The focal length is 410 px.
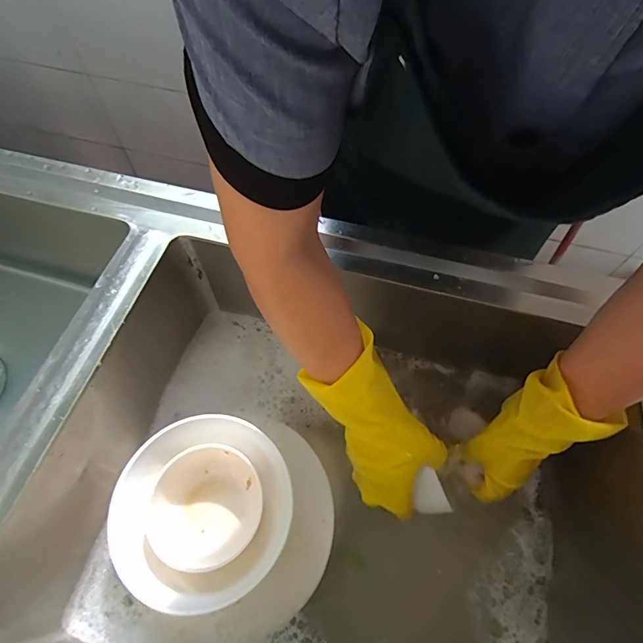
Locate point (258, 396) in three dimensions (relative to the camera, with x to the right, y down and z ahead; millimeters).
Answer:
(-86, 102, 556)

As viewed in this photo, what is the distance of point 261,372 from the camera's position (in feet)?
1.88

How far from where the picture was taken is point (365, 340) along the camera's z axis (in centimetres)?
38.1

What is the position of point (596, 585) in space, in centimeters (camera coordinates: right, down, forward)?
(31.3, 30.0, 46.5)

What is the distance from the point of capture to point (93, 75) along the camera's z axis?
3.680 ft

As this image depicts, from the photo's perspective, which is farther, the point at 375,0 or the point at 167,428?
the point at 167,428

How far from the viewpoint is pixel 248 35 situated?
0.608 feet

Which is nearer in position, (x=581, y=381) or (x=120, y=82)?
(x=581, y=381)

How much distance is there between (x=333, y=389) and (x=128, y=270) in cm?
25.5

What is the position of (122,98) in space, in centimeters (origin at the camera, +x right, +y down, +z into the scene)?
(-58.8, -66.0, 121.0)

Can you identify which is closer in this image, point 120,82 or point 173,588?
point 173,588

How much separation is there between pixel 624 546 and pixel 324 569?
348 mm

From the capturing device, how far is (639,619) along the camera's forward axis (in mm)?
420

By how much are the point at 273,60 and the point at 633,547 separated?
0.60 m

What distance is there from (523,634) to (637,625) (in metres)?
0.11

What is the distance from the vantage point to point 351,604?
0.46m

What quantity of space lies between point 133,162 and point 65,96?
0.816ft

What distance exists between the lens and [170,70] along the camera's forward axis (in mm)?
1245

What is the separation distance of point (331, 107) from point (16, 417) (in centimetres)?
37.5

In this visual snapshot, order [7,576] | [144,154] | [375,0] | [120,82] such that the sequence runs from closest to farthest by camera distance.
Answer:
[375,0] < [7,576] < [120,82] < [144,154]

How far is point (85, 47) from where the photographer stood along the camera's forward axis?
1.06m

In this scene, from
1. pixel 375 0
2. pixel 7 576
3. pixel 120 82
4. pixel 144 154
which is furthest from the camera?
pixel 144 154

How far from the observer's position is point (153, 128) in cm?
131.2
